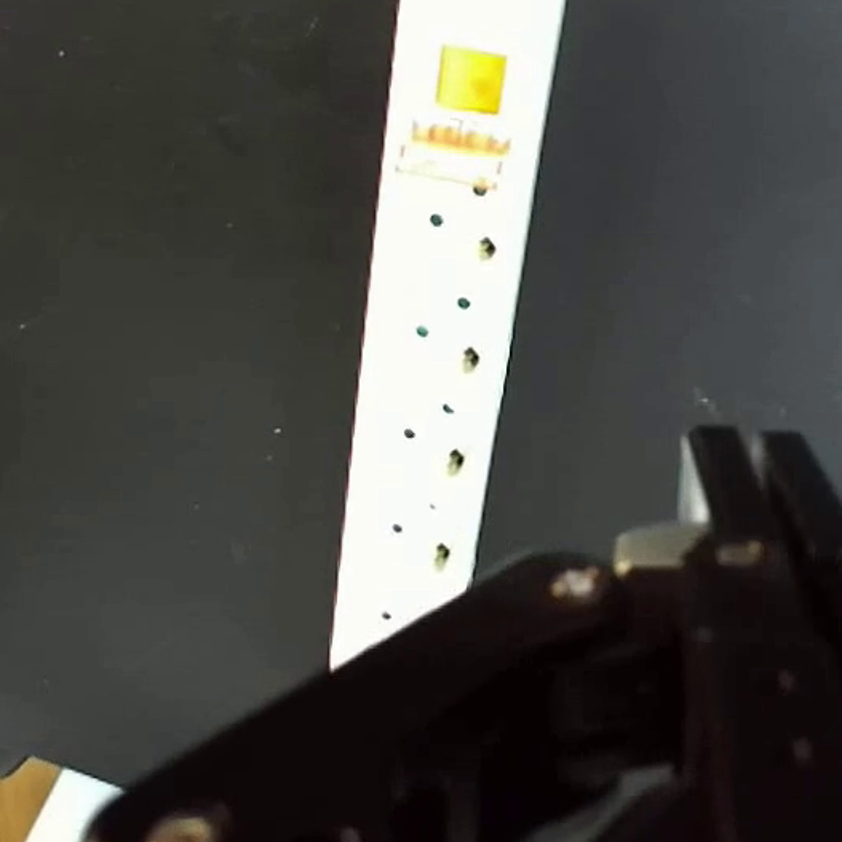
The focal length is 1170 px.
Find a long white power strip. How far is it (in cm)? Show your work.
Pixel: (427, 280)
Edges: (375, 225), (526, 241)
Span in the image = sqrt((526 - 375)^2 + (241 - 225)^2) = 152 px
Physical span: about 5.3 cm
Depth = focal length * physical span / span in the image = 1170 * 5.3 / 152 = 40.8 cm
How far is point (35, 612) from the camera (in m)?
0.522
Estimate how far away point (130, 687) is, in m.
0.536
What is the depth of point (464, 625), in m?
0.112
